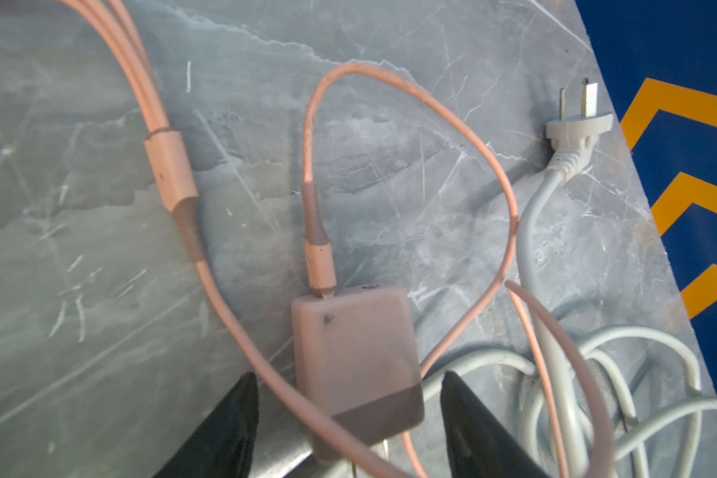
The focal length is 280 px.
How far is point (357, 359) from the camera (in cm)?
9.3
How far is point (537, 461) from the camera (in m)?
0.135
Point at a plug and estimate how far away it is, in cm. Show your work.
Location: (573, 132)
Endpoints: (560, 172), (596, 83)
Apparent span = √((596 - 560)² + (172 - 83)²) = 96 px
Actual span ≈ 5.1 cm
Depth = focal length × actual span / apparent span = 280 × 5.1 / 96 = 14.9 cm
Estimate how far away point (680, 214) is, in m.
0.260
